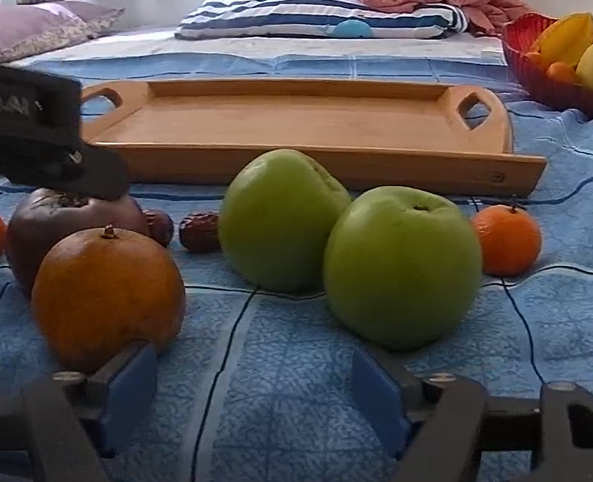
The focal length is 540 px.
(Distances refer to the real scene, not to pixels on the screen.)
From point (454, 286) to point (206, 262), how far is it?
119 mm

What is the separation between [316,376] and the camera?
171 millimetres

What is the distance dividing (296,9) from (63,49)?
70.2 centimetres

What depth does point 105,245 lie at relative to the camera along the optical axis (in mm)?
151

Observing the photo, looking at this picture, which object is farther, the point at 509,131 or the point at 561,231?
the point at 509,131

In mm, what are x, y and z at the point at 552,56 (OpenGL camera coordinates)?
(311, 217, -578)

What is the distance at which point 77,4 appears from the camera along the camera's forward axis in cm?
160.9

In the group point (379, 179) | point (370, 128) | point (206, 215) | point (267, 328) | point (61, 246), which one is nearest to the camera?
point (61, 246)

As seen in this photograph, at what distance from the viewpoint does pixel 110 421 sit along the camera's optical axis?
90mm

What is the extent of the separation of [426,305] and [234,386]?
0.066 m

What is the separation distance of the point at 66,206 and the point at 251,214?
0.076 meters

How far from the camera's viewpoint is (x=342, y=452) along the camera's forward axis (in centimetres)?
14.4

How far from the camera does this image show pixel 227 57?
76.6cm

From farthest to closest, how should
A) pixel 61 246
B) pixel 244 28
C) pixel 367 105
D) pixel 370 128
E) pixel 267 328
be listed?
pixel 244 28
pixel 367 105
pixel 370 128
pixel 267 328
pixel 61 246

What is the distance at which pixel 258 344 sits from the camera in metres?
0.188

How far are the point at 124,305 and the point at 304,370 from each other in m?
0.062

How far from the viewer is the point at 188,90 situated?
1.834 ft

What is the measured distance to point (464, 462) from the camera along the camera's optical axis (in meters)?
0.068

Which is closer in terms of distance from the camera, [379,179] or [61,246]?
[61,246]

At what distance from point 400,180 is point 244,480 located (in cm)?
22.6

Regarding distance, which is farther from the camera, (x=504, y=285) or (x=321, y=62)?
(x=321, y=62)

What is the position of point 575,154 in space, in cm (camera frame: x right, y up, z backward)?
(21.3, 6.3, -37.4)

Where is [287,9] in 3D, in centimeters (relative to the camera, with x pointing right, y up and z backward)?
(-1.6, 55.3, -122.6)
